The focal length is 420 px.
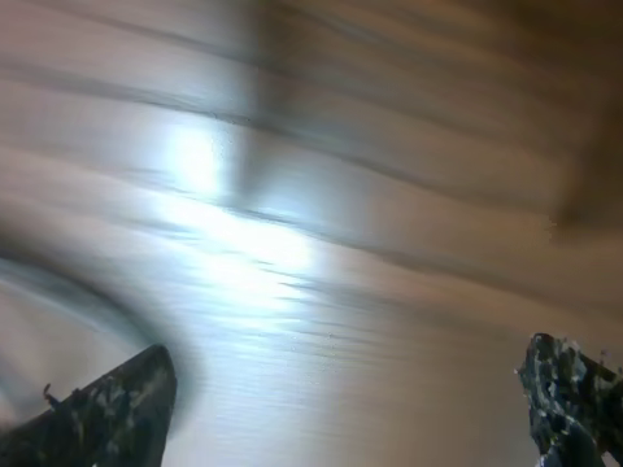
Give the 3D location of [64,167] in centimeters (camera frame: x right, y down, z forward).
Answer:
(-6.4, -1.7, 11.3)

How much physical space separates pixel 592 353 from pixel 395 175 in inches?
3.85

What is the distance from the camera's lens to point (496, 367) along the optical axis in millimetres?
145

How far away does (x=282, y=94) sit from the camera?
0.096 metres

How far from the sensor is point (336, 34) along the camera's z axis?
88mm

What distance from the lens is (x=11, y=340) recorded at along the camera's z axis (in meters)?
0.157

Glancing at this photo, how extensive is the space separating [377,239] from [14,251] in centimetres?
10.8

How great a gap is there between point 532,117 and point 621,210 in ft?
0.127

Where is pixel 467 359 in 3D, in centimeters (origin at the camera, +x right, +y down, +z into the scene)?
(5.5, 4.4, 14.3)

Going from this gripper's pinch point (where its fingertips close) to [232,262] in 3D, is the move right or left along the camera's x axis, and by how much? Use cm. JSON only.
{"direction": "left", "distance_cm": 2.9}

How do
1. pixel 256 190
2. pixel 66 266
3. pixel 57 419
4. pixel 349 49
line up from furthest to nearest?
pixel 66 266 → pixel 256 190 → pixel 349 49 → pixel 57 419

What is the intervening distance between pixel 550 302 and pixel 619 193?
0.039 meters

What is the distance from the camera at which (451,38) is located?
3.37 inches

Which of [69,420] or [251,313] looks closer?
[69,420]

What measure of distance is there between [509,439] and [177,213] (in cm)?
15.9

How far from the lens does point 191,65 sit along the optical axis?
0.094 metres

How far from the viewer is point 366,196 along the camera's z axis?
0.359ft

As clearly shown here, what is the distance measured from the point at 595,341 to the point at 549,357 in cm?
6.3

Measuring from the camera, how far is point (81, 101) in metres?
0.102

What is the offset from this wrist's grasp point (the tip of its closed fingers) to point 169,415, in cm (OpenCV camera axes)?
(-3.8, 0.8, 0.4)

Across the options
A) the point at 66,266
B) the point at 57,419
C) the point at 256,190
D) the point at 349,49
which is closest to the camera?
the point at 57,419

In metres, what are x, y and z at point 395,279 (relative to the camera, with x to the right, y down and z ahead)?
(0.025, 0.014, 0.125)

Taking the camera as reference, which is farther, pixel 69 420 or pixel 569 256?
pixel 569 256

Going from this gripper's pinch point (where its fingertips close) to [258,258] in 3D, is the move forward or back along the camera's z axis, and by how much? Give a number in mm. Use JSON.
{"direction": "forward", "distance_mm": 30}

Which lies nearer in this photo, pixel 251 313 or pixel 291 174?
pixel 291 174

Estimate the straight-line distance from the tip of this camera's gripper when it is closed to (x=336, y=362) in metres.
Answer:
0.056

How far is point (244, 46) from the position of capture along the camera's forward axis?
0.091m
